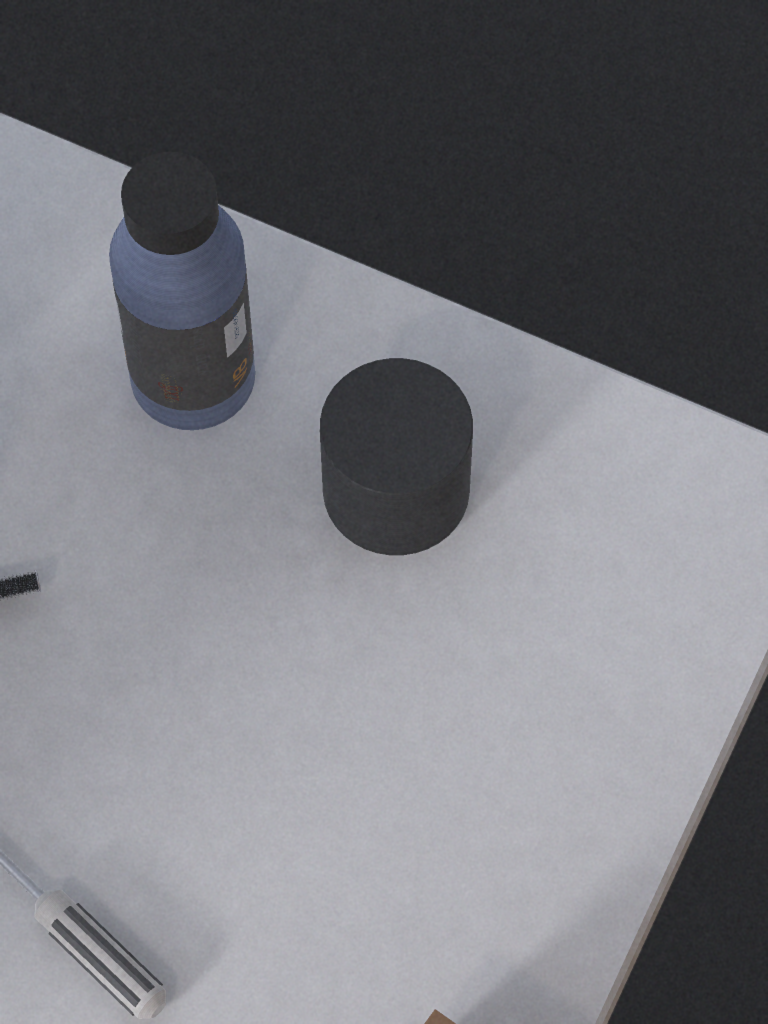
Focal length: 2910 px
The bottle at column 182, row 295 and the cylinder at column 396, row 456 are 88 millimetres apart.
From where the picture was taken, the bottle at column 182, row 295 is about 931 millimetres away.
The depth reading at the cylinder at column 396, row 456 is 952 millimetres.
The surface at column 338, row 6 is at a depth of 2091 millimetres.
